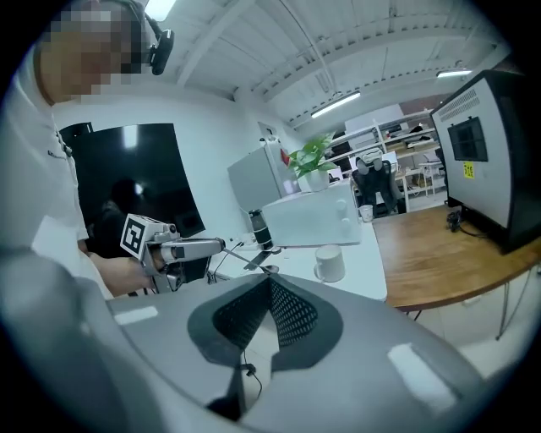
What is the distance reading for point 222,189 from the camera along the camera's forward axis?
1.252m

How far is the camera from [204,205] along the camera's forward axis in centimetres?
108.4

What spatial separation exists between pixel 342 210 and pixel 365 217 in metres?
0.266

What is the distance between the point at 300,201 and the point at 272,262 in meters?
0.317

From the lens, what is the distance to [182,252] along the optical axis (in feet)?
0.606

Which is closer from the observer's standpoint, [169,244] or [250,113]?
[169,244]

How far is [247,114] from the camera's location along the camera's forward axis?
5.324 feet

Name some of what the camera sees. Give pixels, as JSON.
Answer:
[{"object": "spoon", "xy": [267, 269]}]

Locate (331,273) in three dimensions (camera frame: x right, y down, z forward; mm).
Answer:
(179, 179, 337)

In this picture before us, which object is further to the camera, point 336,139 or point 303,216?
point 336,139

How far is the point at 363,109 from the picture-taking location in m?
2.596

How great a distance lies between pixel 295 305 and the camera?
2.93 inches

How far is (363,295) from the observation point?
25.1cm

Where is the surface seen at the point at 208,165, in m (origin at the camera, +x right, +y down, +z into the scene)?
(-0.629, -0.479, 1.158)

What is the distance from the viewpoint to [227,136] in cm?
139.1

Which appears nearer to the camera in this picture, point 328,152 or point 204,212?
point 204,212

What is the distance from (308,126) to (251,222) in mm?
3998

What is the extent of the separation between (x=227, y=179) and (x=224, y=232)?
0.567 m
